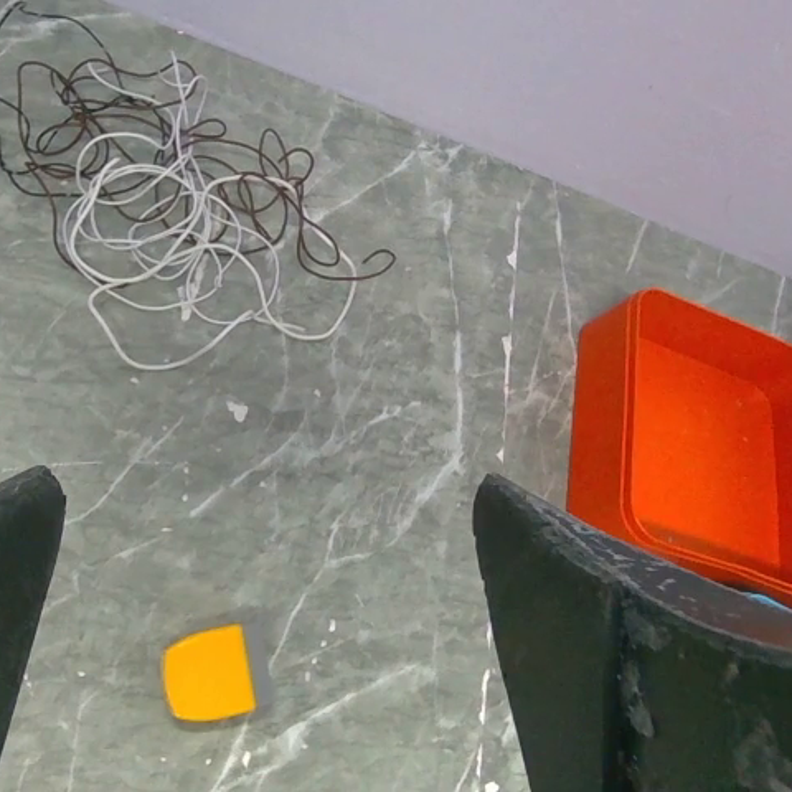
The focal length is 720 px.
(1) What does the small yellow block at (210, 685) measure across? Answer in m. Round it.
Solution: It measures about 0.04 meters.
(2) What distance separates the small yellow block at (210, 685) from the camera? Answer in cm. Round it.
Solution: I'd estimate 35 centimeters.
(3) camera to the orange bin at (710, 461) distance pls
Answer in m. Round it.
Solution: That's 0.53 meters.
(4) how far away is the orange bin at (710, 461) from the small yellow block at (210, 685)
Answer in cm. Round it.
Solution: Roughly 40 centimeters.
